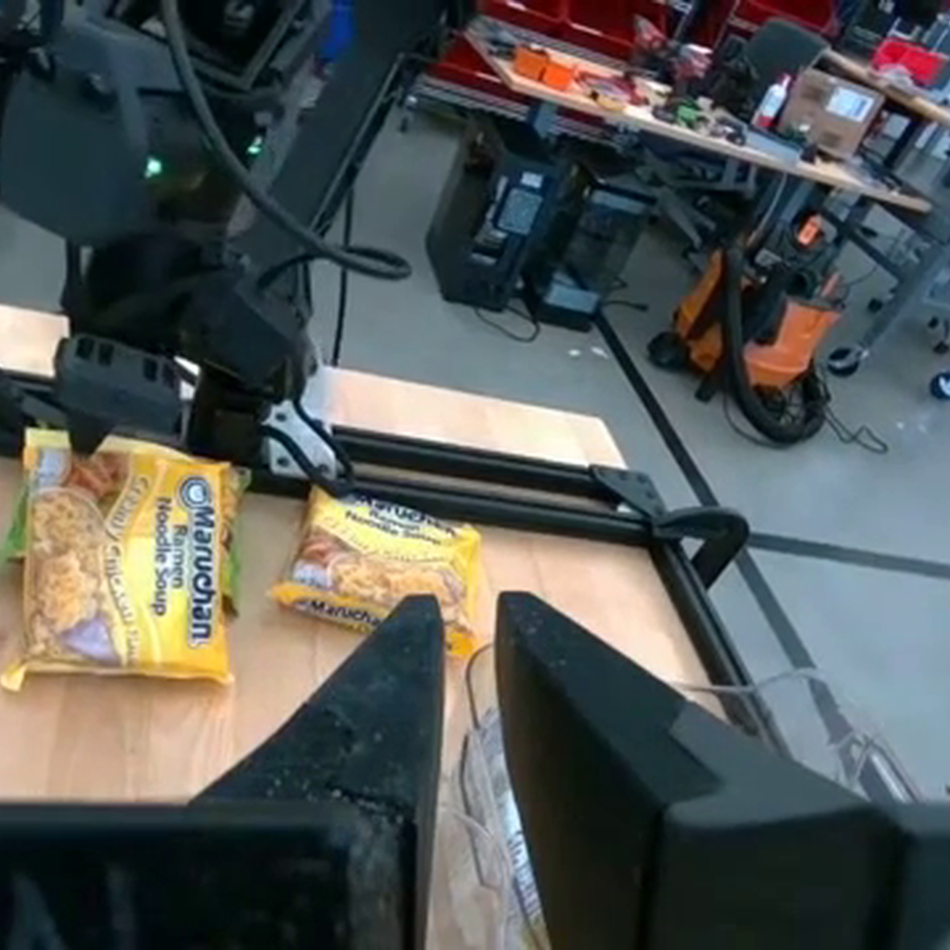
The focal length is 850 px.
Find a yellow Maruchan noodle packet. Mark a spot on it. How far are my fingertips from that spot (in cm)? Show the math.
Where the fingertips would meet: pixel (462, 626), depth ≈ 10.9 cm
Yellow Maruchan noodle packet: pixel (381, 555), depth ≈ 56.3 cm
Ahead = object depth - fingertip depth = 56.3 - 10.9 = 45.4 cm
Right of the fingertips ≈ -1.0 cm
Down from the fingertips ≈ 3.1 cm
Distance = √(ahead² + right² + down²) = √(45.4² + (-1.0)² + 3.1²) = 45.5 cm
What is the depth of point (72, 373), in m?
0.364
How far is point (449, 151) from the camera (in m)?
4.046
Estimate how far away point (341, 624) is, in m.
0.553
